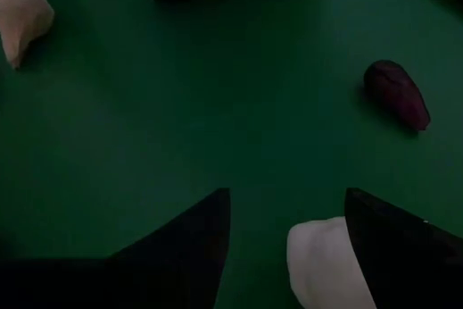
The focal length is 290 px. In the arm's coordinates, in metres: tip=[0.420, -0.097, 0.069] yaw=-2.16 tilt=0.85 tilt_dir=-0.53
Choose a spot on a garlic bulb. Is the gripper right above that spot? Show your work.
Garlic bulb: at (323, 264)
Spot straight below the gripper: (289, 239)
Error right in the image ≈ 0.016 m
Error up in the image ≈ -0.018 m
Image right, in the arm's axes = (cos(yaw), sin(yaw)) = (cos(-2.16), sin(-2.16)) = (-0.556, -0.831)
Image up, in the arm's axes = (-sin(yaw), cos(yaw)) = (0.831, -0.556)
Move = error right · image right + error up · image up = 0.016 · (-0.556, -0.831) + (-0.018) · (0.831, -0.556) = (-0.024, -0.003) m
Goal = tip + move = (0.420, -0.097) + (-0.024, -0.003) = (0.396, -0.100) m
Distance to move = √((-0.024)² + (-0.003)²) = 0.024 m
Lined up (within 0.02 m)? 0.024 ≥ 0.02, so no
